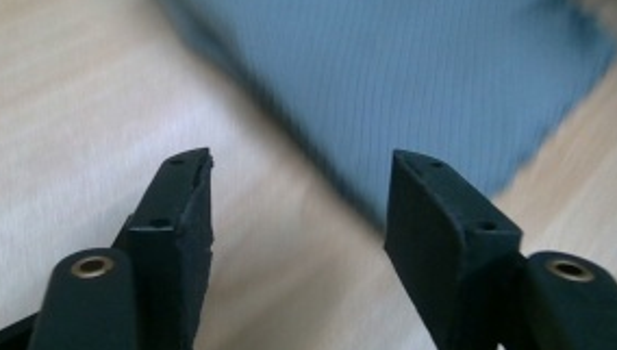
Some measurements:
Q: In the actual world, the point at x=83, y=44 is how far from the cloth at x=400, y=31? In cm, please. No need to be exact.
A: 10
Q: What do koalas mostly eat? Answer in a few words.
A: Eucalyptus leaves
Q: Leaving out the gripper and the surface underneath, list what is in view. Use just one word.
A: Cloth
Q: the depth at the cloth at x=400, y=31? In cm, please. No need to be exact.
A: 16
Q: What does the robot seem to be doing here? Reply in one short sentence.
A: It seems to be reaching down to pick up or move a cloth lying on a wooden surface.
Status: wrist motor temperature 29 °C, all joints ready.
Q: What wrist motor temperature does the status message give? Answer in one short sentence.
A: The wrist motor temperature is 29 °C.
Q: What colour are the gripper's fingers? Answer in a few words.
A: Black or very dark
